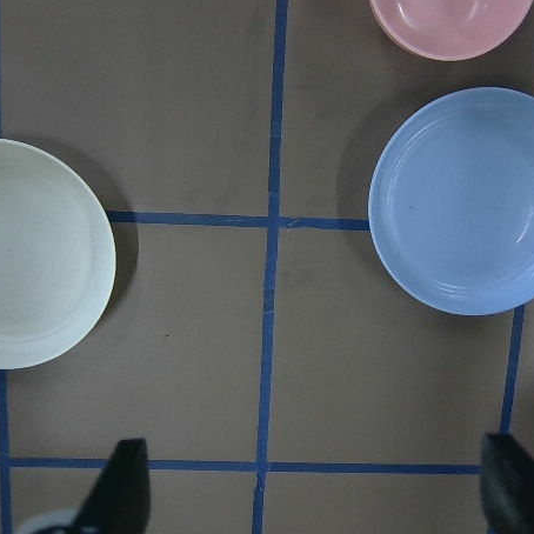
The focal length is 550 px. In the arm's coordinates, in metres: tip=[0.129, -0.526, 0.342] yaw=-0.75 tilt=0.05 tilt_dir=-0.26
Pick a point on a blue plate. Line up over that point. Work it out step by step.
Blue plate: at (481, 201)
Going straight down, the gripper lands at: (268, 281)
Error right in the image: about 0.196 m
Error up in the image: about 0.069 m
Image right, in the arm's axes = (cos(yaw), sin(yaw)) = (cos(-0.75), sin(-0.75)) = (0.732, -0.682)
Image up, in the arm's axes = (-sin(yaw), cos(yaw)) = (0.682, 0.732)
Move = error right * image right + error up * image up = 0.196 * (0.732, -0.682) + 0.069 * (0.682, 0.732) = (0.191, -0.083) m
New position = tip + move = (0.129, -0.526) + (0.191, -0.083) = (0.320, -0.609) m
Distance to move = sqrt(0.191^2 + (-0.083)^2) = 0.208 m
Lined up already (within 0.02 m)? 0.208 >= 0.02, so no
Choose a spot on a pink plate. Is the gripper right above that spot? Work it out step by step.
Pink plate: at (441, 13)
Going straight down, the gripper lands at: (268, 281)
Error right in the image: about 0.153 m
Error up in the image: about 0.231 m
Image right, in the arm's axes = (cos(yaw), sin(yaw)) = (cos(-0.75), sin(-0.75)) = (0.732, -0.682)
Image up, in the arm's axes = (-sin(yaw), cos(yaw)) = (0.682, 0.732)
Move = error right * image right + error up * image up = 0.153 * (0.732, -0.682) + 0.231 * (0.682, 0.732) = (0.270, 0.065) m
New position = tip + move = (0.129, -0.526) + (0.270, 0.065) = (0.399, -0.461) m
Distance to move = sqrt(0.270^2 + 0.065^2) = 0.278 m
Lined up (within 0.02 m)? 0.278 >= 0.02, so no
